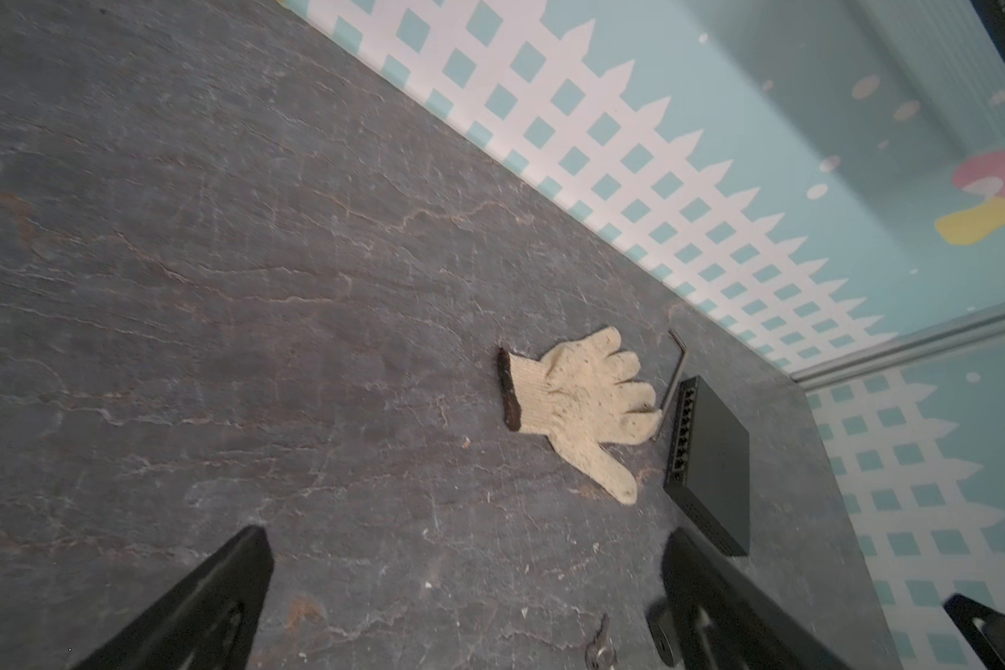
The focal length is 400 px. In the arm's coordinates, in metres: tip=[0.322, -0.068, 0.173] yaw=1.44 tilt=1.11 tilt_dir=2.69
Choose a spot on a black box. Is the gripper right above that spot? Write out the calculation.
Black box: at (706, 474)
Going straight down, the gripper lands at: (296, 572)
Gap right in the image ≈ 0.388 m
Gap up in the image ≈ 0.082 m
Image right, in the arm's axes = (cos(yaw), sin(yaw)) = (cos(1.44), sin(1.44)) = (0.130, 0.991)
Image up, in the arm's axes = (-sin(yaw), cos(yaw)) = (-0.991, 0.130)
Move = gap right × image right + gap up × image up = 0.388 × (0.130, 0.991) + 0.082 × (-0.991, 0.130) = (-0.031, 0.395) m
Target = tip + move = (0.322, -0.068) + (-0.031, 0.395) = (0.291, 0.327) m
Length of the move = √((-0.031)² + 0.395²) = 0.396 m
Lined up (within 0.02 m)? 0.396 ≥ 0.02, so no
